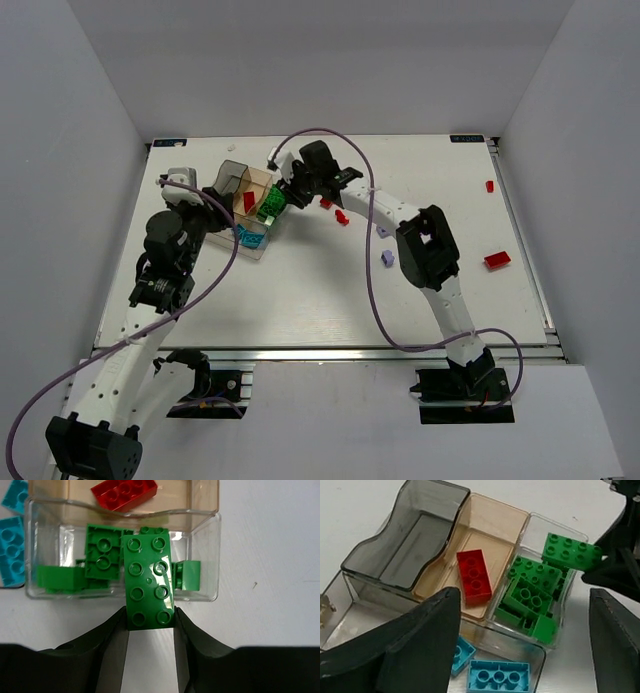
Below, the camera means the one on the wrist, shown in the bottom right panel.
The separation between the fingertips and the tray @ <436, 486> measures 37.4 centimetres.
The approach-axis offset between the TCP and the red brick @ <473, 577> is 18.9 centimetres.
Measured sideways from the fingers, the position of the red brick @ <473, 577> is 7.3 centimetres to the left.
